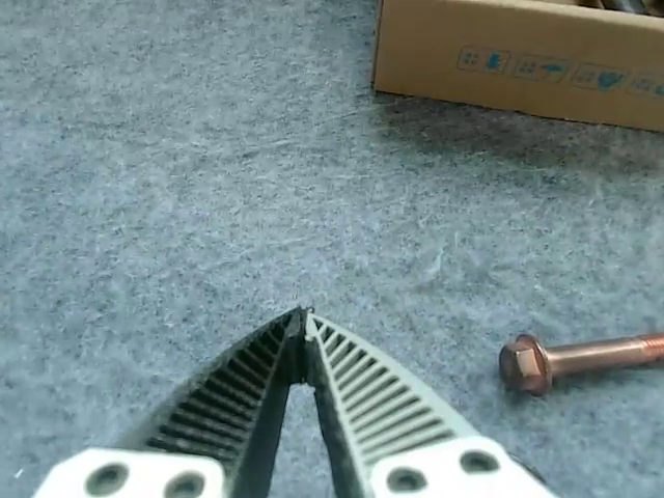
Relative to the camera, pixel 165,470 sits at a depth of 7 cm.
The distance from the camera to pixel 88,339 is 17 cm.
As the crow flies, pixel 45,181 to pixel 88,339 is 7 cm.
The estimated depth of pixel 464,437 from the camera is 8 cm.
